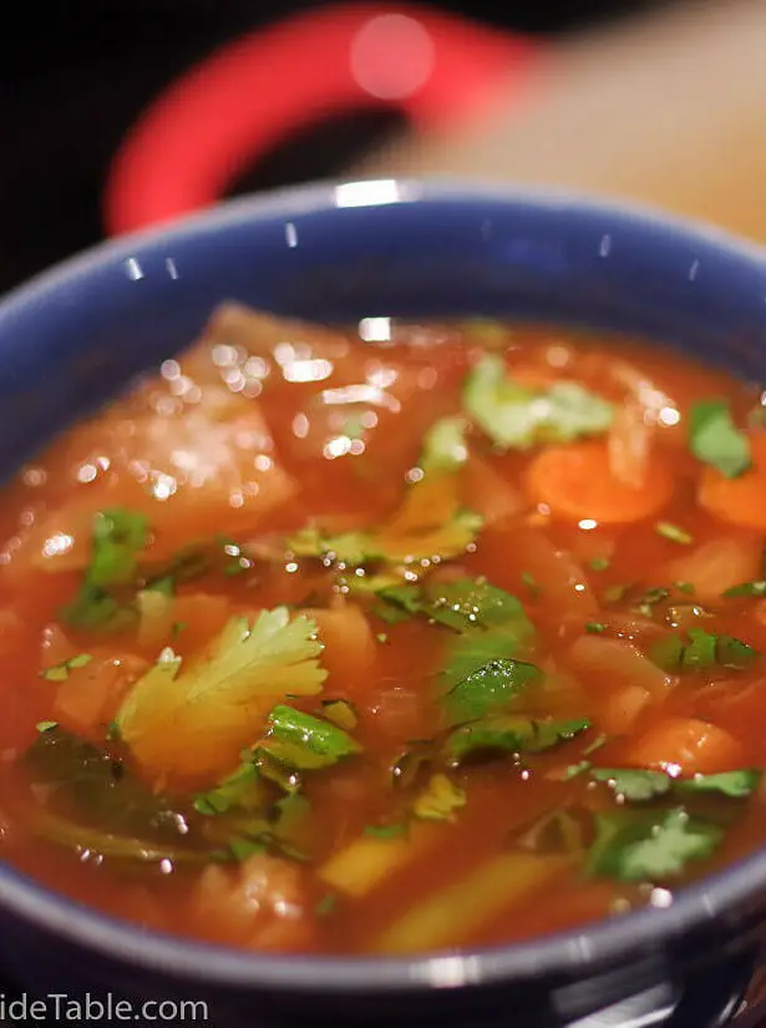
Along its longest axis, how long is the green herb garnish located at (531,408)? About 2.3 cm
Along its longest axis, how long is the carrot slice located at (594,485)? About 2.1 cm
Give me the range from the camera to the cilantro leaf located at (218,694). About 24.6 cm
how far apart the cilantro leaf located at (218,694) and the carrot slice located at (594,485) About 6.9 cm
